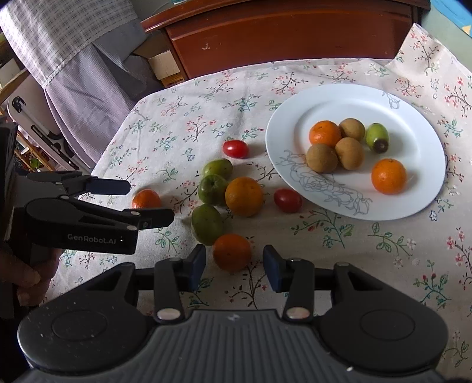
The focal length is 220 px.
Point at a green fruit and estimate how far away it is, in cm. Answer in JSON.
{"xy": [207, 221], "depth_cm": 18.1}
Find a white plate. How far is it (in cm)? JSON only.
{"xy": [343, 192], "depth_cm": 17.2}
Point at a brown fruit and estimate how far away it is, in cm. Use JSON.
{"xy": [321, 158], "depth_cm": 18.0}
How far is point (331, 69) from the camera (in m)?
0.296
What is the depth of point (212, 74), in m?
0.371
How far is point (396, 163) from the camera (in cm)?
14.4
